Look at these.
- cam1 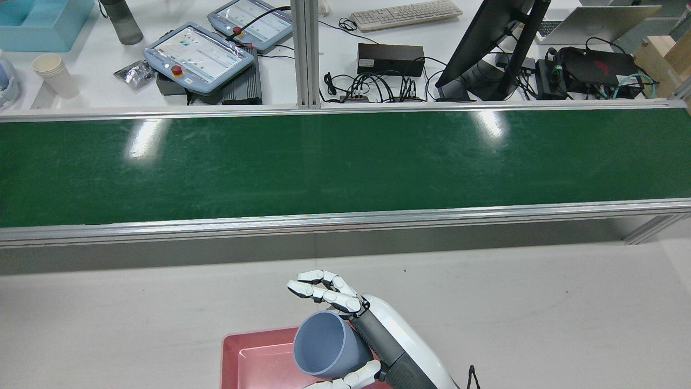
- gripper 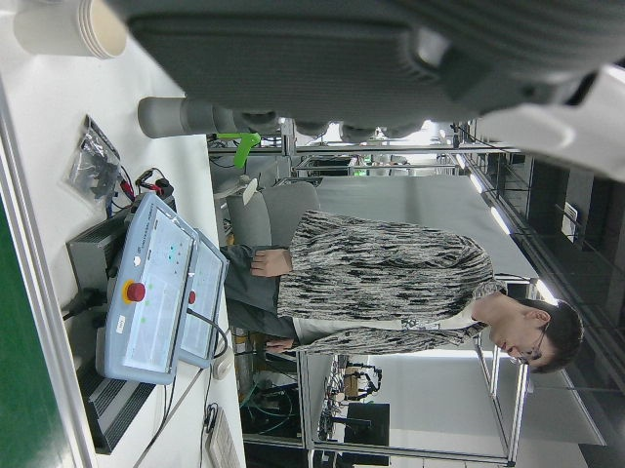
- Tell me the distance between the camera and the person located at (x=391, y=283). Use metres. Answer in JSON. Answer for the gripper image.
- {"value_m": 1.439}
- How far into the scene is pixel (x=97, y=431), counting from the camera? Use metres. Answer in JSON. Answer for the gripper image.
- {"value_m": 0.657}
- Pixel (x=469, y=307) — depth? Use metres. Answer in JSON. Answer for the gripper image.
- {"value_m": 1.437}
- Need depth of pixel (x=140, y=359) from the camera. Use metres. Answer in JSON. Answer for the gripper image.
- {"value_m": 0.735}
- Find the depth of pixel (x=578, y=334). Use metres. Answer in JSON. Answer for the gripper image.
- {"value_m": 1.341}
